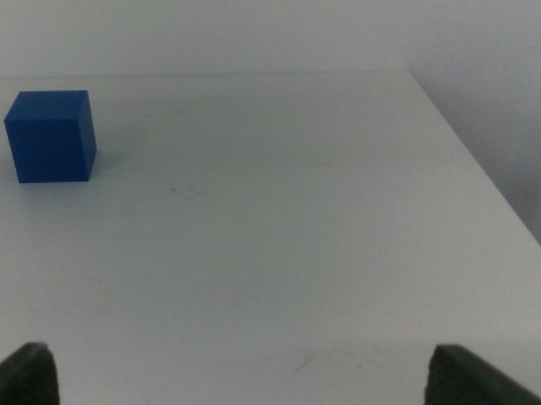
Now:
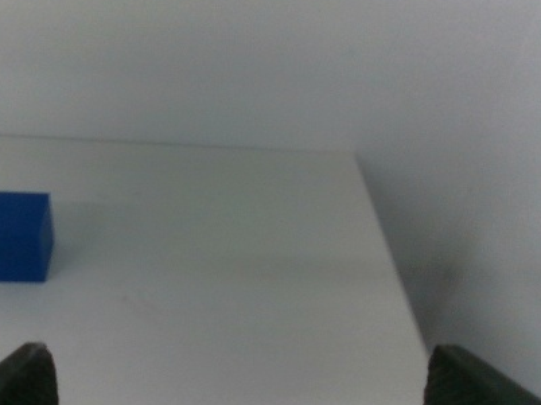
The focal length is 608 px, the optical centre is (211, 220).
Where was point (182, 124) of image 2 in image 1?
[223, 51]
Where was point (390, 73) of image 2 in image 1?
out of view
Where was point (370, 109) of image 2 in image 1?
[422, 14]
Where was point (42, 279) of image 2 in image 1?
[85, 178]
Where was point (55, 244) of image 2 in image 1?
[98, 152]
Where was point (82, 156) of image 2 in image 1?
[123, 87]
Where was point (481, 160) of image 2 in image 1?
out of view
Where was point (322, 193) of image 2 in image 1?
[378, 99]
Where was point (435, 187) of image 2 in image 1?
[503, 103]
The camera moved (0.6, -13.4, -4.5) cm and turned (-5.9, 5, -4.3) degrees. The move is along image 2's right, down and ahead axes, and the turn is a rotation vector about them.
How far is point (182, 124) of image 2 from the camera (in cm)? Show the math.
In image 1: (223, 51)
Lens distortion: small
With the camera's turn undone = (223, 51) rotated by (5.9, -5, 4.3) degrees = (185, -19)
Parallax in y = -19 - 124 = -143 px
Pixels from centre = -19 - 220 = -239 px
Depth = (focal length × move down - pixels from centre × move ahead) / parallax = (608 × (-13.4) - (-239) × (-4.5)) / (-143) = (-8147.2 - 1075.5) / (-143) = -9222.7 / (-143) = 64.5 cm
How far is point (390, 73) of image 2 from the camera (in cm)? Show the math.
In image 1: out of view, so can't triangulate
Estimated depth ≈ 61.4 cm
